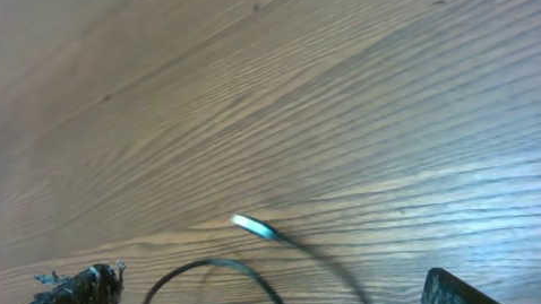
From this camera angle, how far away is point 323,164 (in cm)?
29.8

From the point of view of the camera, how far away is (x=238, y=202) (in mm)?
338

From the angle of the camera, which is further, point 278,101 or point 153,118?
point 153,118

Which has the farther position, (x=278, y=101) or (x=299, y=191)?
(x=278, y=101)

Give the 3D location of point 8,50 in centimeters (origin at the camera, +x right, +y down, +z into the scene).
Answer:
(-47.2, -18.4, 66.3)

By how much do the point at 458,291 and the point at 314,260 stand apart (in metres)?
0.21

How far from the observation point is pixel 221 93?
0.39 meters

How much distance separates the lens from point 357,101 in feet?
0.97

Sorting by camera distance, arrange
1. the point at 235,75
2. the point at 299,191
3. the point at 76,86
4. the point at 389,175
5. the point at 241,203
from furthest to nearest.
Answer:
the point at 76,86 > the point at 235,75 > the point at 241,203 > the point at 299,191 > the point at 389,175

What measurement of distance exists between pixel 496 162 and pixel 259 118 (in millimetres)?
198

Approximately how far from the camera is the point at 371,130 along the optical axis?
0.28m

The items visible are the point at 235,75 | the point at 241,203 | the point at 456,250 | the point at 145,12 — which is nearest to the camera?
the point at 456,250

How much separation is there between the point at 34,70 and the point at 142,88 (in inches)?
14.53

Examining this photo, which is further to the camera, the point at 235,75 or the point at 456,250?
the point at 235,75

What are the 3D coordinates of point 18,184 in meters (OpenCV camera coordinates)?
(-0.415, 0.054, 0.607)

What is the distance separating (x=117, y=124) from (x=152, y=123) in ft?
0.24

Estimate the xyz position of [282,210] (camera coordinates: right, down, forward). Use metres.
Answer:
(0.010, 0.049, 0.309)

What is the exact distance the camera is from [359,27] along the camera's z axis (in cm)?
31.4

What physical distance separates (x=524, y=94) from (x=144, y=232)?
365 mm

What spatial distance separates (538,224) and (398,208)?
80mm

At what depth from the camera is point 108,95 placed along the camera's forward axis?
520 millimetres

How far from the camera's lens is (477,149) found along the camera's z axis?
23.7 centimetres

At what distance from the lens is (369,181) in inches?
10.75
